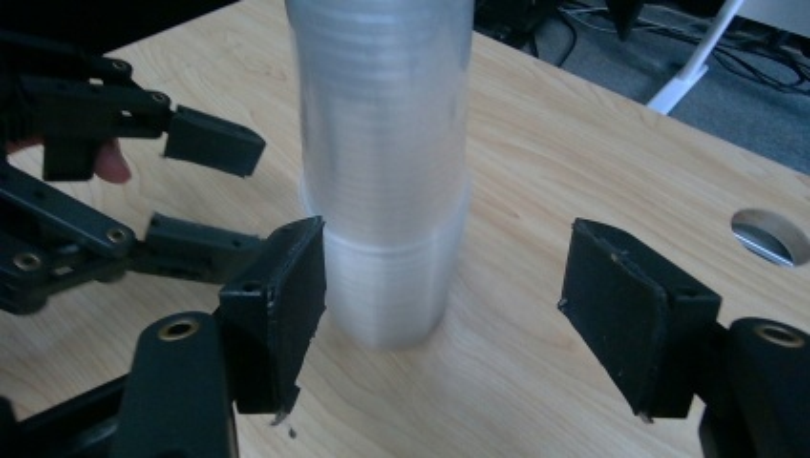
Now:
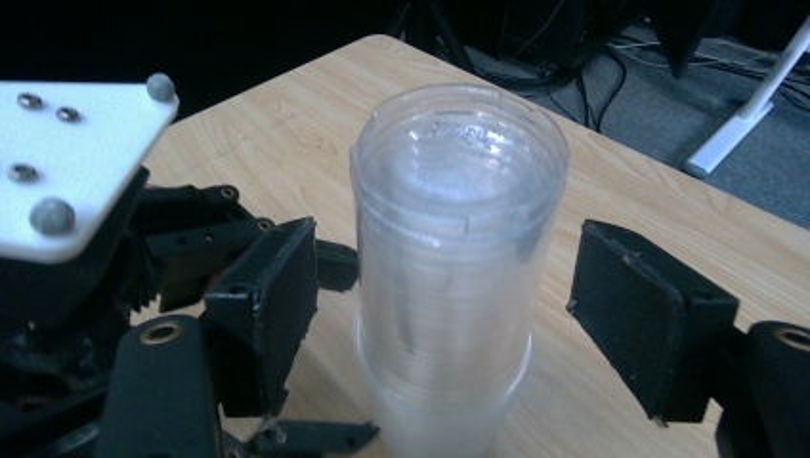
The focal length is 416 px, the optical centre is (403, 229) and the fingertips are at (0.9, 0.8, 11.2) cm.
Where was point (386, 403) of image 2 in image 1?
[332, 252]
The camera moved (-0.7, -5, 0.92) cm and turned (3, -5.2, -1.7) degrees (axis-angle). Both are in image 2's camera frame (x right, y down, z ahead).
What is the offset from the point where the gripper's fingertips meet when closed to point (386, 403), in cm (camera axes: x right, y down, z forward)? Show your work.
Same point in image 1: (332, 252)
Lens distortion: small
Without the rotation = (332, 252) rotated by (-3, 5.2, 1.7) degrees = (369, 272)
Shift in y = 272 − 403 = -131 px
Pixels from centre = 272 − 229 = 43 px
Depth = (focal length × move down − pixels from centre × move ahead) / shift = (416 × (-5) − 43 × 0.92) / (-131) = (-2080 − 39.56) / (-131) = -2119.56 / (-131) = 16.2 cm
Right of the camera = (x − centre x) × depth / focal length = (386 − 403) × 16.2 / 416 = -0.7 cm
Down from the camera = (y − centre y) × depth / focal length = (403 − 229) × 16.2 / 416 = 6.8 cm
From the fingertips = (right, down, depth) − fingertips = (-0.7, 6.8, 16.2) − (0.9, 0.8, 11.2) = (-1.6, 6.0, 5.0) cm
Is that point where the fingertips would close? no
